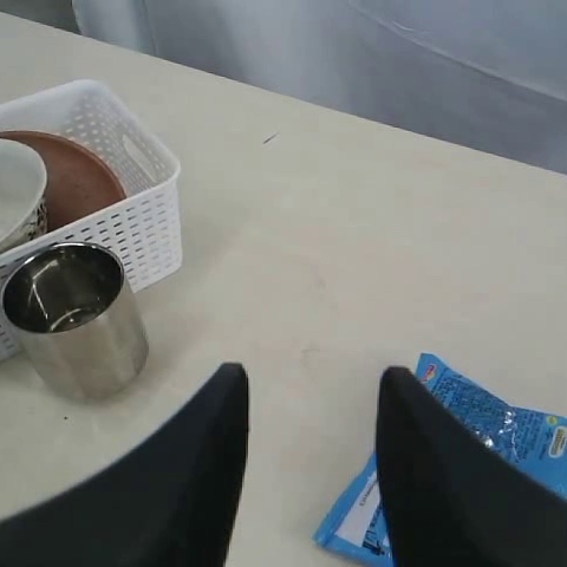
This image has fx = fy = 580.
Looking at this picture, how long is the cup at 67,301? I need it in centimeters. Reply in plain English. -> Looks like 9.5 centimeters.
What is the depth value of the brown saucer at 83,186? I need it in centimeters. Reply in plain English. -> Approximately 43.4 centimeters.
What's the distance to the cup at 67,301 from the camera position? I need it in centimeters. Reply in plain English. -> I'd estimate 34.9 centimeters.
